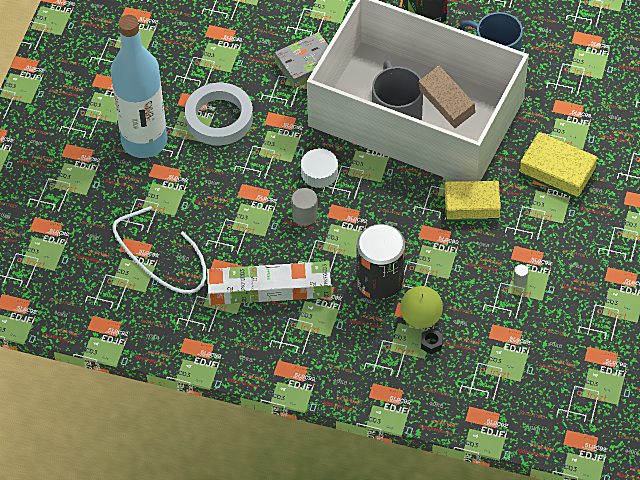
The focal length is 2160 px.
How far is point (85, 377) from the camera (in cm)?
414.7
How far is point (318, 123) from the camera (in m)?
3.532
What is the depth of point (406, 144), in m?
3.466
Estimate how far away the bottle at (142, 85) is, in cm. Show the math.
True span ≈ 7.5 cm
Edge pixels: (113, 89), (160, 83)
Apparent span = √((160 - 113)² + (89 - 83)²) = 47 px
Depth = focal length × true span / apparent span = 2160 × 7.5 / 47 = 344.7 cm
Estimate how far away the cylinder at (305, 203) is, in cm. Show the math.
True span ≈ 6.0 cm
Edge pixels: (305, 188), (305, 225)
Apparent span = 225 - 188 = 37 px
Depth = focal length × true span / apparent span = 2160 × 6.0 / 37 = 350.3 cm
